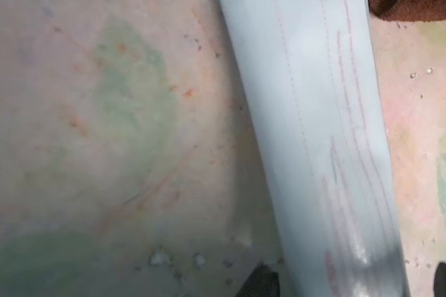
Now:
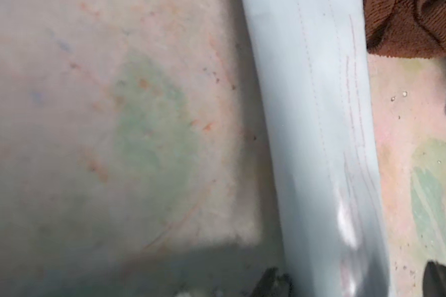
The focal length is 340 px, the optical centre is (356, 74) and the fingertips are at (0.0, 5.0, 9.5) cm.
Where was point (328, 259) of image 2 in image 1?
[309, 239]
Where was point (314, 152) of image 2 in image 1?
[290, 135]
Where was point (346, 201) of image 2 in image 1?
[331, 188]
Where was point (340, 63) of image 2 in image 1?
[328, 40]
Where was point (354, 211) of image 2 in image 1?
[342, 199]
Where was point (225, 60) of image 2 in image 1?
[208, 27]
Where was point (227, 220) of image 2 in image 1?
[209, 187]
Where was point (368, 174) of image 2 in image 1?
[370, 159]
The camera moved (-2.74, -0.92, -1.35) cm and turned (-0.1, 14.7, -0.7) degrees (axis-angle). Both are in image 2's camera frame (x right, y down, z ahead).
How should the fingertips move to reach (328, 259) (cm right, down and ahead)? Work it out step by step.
Match in image 1: (309, 239)
Lens distortion: small
Corrected for the turn = (309, 239) rotated by (0.1, -14.7, 0.7) degrees = (213, 249)
Parallax in x = 213 - 328 = -115 px
Pixels from centre = 213 - 356 = -143 px
Depth = (focal length * move right - pixels from centre * move ahead) / parallax = (340 * (-2.74) - (-143) * (-1.35)) / (-115) = (-931.6 - 193.05) / (-115) = -1124.65 / (-115) = 9.8 cm
Right of the camera: about -0.8 cm
Down from the camera: about 4.9 cm
Offset = (right, down, depth) - fingertips = (-0.8, 4.9, 9.8) - (0.0, 5.0, 9.5) = (-0.8, -0.1, 0.3) cm
If I closed now, would that point be between the fingertips? yes
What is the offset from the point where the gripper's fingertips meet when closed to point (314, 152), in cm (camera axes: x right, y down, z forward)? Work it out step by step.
Match in image 1: (290, 135)
Lens distortion: small
Corrected for the turn = (290, 135) rotated by (0.1, -14.7, 0.7) degrees = (192, 138)
Parallax in x = 192 - 314 = -122 px
Pixels from centre = 192 - 356 = -164 px
Depth = (focal length * move right - pixels from centre * move ahead) / parallax = (340 * (-2.74) - (-164) * (-1.35)) / (-122) = (-931.6 - 221.4) / (-122) = -1153 / (-122) = 9.5 cm
Right of the camera: about -1.2 cm
Down from the camera: about 2.0 cm
Offset = (right, down, depth) - fingertips = (-1.2, 2.0, 9.5) - (0.0, 5.0, 9.5) = (-1.2, -3.0, 0.0) cm
If I closed now, would that point be between the fingertips? no
